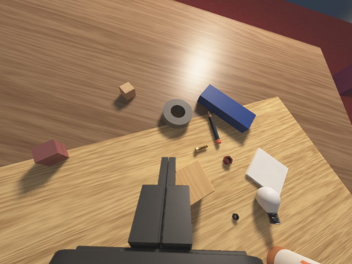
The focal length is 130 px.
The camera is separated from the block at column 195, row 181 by 0.202 m.
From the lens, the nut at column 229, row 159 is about 0.277 m away.
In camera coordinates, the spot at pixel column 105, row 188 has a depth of 0.225 m.
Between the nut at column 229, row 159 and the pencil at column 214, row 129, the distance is 0.072 m.
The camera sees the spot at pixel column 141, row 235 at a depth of 0.075 m.
